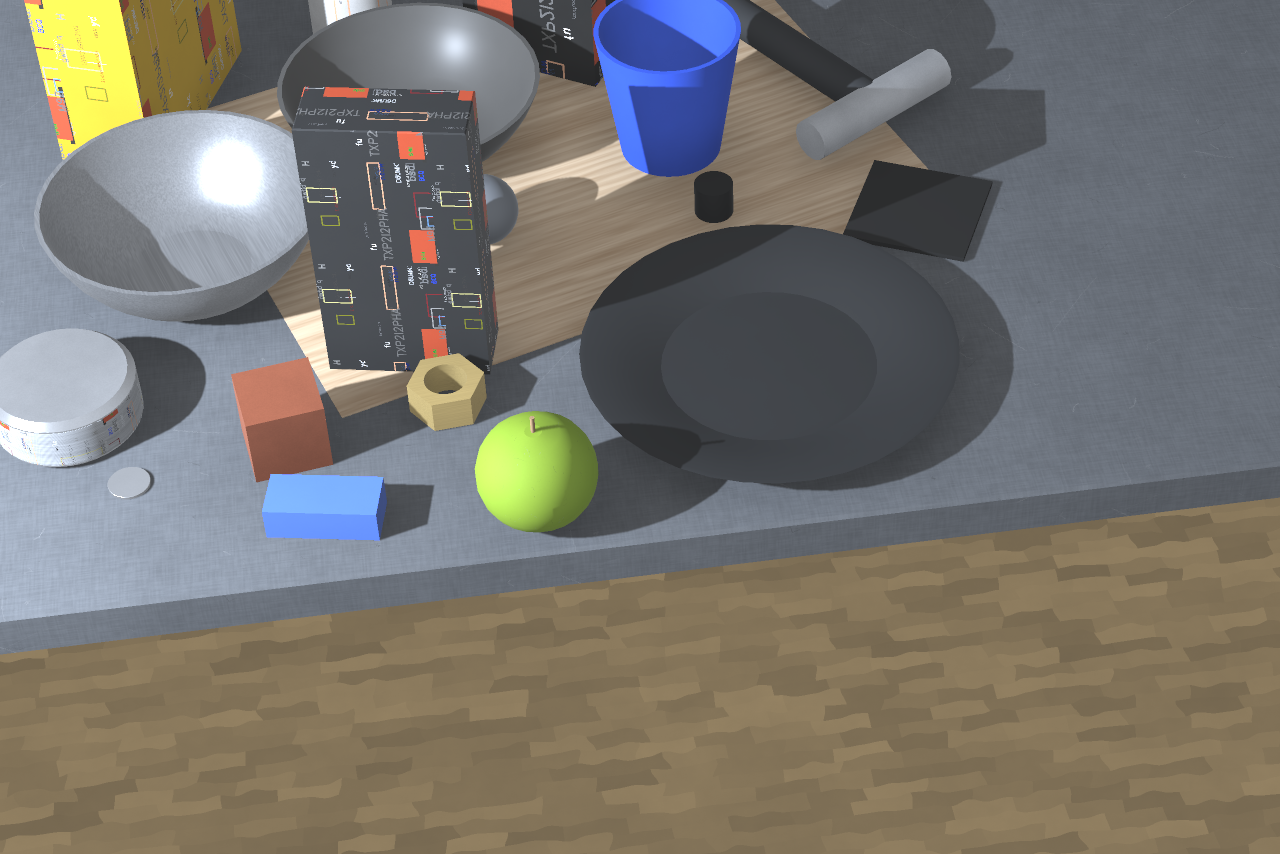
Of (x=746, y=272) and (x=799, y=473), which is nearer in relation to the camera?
(x=799, y=473)

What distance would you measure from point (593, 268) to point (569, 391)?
0.106 m

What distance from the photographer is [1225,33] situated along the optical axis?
1735mm

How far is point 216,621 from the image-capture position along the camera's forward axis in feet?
4.686

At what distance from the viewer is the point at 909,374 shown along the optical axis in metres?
1.498

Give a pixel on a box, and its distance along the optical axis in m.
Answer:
[397, 225], 1.451 m

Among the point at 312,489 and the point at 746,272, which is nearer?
the point at 312,489

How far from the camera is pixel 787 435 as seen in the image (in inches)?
58.12

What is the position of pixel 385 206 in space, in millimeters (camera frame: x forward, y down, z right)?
(1442, -120, -139)

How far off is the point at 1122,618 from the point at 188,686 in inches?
33.04

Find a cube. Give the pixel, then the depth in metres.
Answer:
[282,419], 1.445 metres

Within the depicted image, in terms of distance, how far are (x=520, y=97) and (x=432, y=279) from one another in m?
0.228

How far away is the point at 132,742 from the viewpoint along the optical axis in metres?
2.316

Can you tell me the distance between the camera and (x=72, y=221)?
1.586 metres

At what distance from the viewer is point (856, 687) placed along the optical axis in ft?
7.650

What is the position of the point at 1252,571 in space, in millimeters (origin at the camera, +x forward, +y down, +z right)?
(2413, 132, 559)

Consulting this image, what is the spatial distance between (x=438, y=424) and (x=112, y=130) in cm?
29.7

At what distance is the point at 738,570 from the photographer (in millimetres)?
2436
